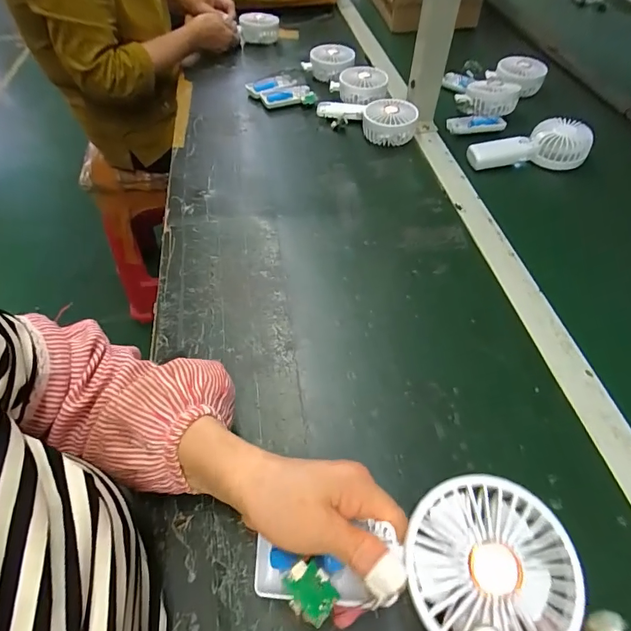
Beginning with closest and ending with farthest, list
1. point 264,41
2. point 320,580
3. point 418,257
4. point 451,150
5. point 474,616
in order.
1. point 474,616
2. point 320,580
3. point 418,257
4. point 451,150
5. point 264,41

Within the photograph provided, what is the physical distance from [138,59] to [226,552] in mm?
856

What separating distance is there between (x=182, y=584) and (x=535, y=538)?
0.797 ft

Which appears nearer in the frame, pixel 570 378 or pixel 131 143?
pixel 570 378

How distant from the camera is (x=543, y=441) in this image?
356mm

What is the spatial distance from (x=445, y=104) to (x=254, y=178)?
396 mm

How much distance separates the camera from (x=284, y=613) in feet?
0.93

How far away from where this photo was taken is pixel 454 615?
0.20 m

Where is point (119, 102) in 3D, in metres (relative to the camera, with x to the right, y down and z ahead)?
(-0.404, -0.440, 0.825)

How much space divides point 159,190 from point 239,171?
489 mm

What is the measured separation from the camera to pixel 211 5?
0.91 m

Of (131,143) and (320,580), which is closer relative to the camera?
(320,580)

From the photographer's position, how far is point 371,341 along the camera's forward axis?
43.0cm

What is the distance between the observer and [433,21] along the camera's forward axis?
0.59 m

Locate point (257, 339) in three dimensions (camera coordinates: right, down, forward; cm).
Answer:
(-6.1, 2.6, 42.6)

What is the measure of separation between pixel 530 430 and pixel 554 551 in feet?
0.56

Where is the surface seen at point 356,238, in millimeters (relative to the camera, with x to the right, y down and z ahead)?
(53, -101, 522)

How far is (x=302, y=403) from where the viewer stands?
38.1cm

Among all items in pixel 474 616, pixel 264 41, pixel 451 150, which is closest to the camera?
pixel 474 616

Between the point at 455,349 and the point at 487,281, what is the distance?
0.11 meters

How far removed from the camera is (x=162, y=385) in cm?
27.9

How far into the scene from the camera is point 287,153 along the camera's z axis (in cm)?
64.9

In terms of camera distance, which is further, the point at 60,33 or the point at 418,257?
the point at 60,33
